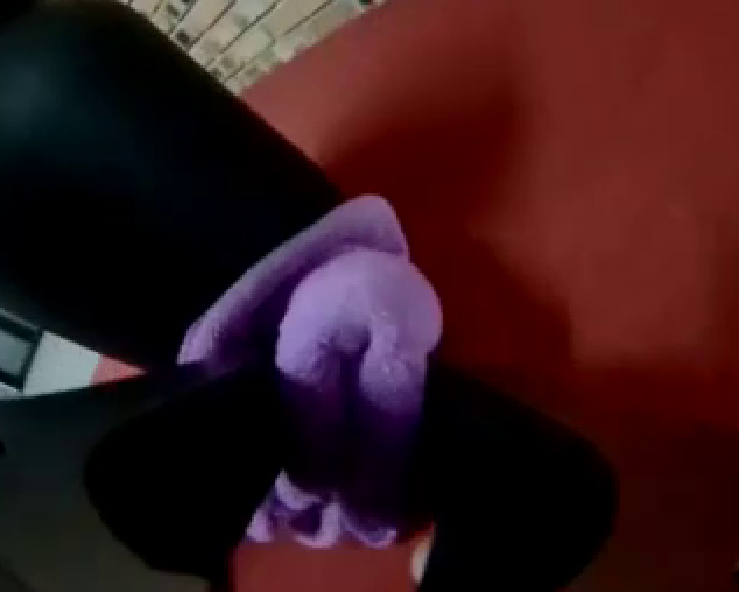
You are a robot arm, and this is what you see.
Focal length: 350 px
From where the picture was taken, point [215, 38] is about 0.58m away.
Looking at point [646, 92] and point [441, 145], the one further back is point [441, 145].
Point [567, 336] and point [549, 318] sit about 0.01m from each other.
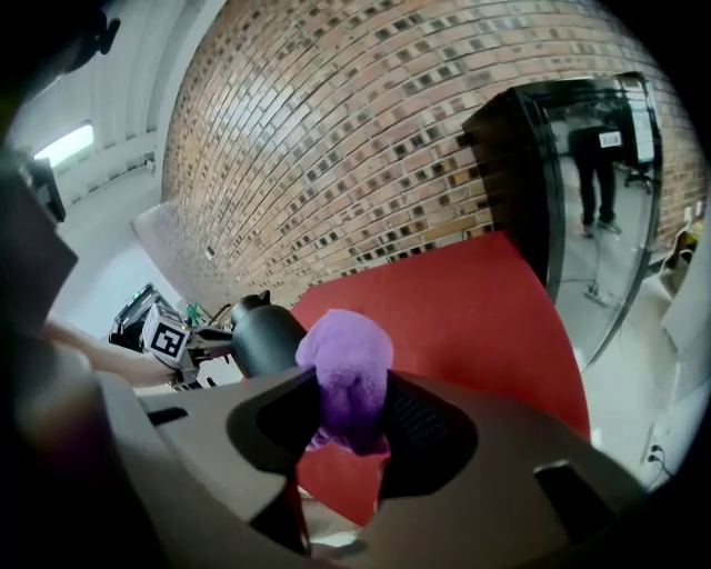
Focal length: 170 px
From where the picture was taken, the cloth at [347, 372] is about 0.08m away.
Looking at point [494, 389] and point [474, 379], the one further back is point [474, 379].
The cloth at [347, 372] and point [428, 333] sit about 0.25m from each other.
